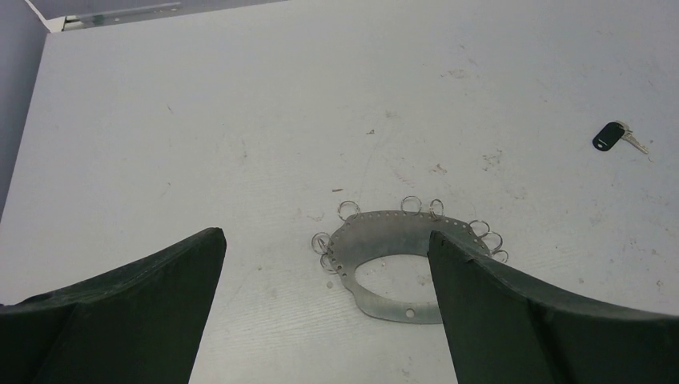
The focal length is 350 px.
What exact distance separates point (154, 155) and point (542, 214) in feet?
1.54

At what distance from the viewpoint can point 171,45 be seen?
0.52 metres

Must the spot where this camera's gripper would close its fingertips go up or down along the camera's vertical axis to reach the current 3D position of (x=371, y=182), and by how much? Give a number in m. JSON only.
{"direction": "up", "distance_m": 0.034}

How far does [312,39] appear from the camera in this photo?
0.52m

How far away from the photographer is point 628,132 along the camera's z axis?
0.43 m

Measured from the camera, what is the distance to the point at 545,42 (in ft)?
1.67

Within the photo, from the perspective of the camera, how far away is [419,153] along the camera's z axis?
0.43m

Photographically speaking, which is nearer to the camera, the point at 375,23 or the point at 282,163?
the point at 282,163

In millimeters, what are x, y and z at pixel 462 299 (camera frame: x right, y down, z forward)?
(39, 33, 109)

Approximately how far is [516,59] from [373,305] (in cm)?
40.4

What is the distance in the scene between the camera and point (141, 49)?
0.52m

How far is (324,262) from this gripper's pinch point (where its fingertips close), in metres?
0.23

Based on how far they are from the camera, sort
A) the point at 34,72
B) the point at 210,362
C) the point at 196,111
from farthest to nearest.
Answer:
the point at 34,72 → the point at 196,111 → the point at 210,362

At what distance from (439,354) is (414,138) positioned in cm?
24.9

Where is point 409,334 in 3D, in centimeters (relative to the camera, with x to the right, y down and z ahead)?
(7.0, 13.4, 33.7)

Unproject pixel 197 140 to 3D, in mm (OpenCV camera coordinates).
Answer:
(-180, -72, 444)

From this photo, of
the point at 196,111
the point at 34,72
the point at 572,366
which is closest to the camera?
the point at 572,366

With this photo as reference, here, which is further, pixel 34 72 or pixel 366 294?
pixel 34 72

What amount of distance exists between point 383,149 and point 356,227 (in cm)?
11.0

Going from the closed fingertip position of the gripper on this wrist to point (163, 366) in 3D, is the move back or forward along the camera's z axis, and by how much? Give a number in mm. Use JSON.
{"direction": "back", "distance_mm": 51}

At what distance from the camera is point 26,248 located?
0.39 meters

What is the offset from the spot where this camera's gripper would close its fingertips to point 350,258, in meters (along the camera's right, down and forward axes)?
(0.019, 0.049, 0.221)

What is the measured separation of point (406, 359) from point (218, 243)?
25.6 centimetres

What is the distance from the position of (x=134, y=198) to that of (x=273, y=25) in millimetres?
329

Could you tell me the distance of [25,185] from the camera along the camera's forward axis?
420mm

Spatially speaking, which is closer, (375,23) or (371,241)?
(371,241)

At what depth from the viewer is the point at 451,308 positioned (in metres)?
0.12
